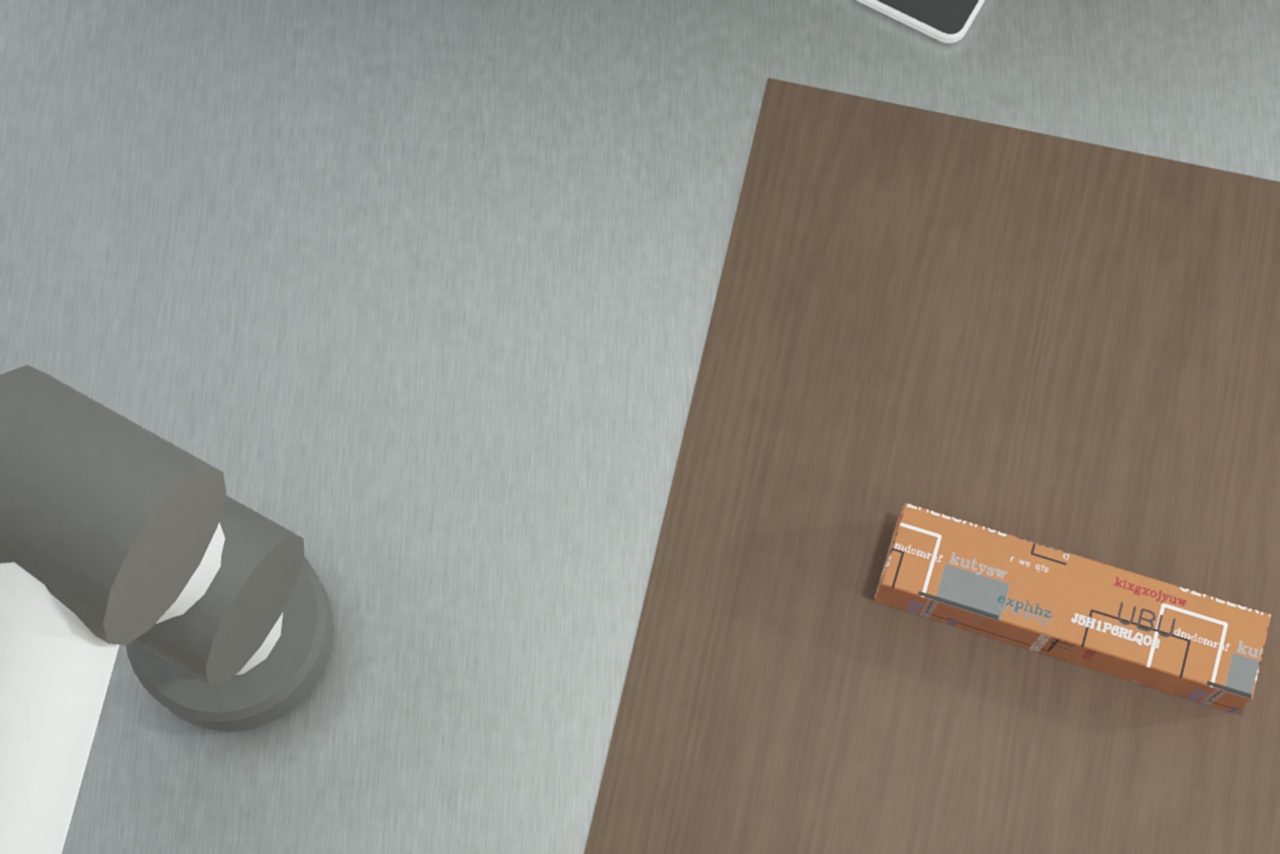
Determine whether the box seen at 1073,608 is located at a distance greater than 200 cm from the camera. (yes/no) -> No
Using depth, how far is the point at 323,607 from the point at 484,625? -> 9 cm
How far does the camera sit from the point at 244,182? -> 115 cm
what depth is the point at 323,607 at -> 103 cm
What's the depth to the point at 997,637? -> 105 cm
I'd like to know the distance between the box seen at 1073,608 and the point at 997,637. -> 5 cm
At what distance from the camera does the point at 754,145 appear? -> 116 cm
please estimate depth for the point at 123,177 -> 115 cm
